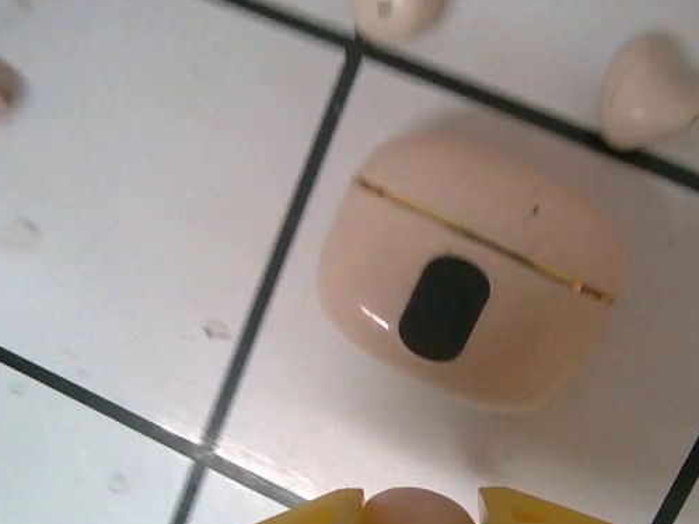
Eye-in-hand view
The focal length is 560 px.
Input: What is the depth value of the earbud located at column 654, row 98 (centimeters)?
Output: around 10.0 cm
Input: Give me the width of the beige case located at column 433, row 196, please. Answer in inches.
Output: around 2.0 in
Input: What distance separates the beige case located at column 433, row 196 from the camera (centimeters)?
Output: around 9.5 cm
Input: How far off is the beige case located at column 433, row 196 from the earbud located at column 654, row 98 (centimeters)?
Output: around 4.5 cm
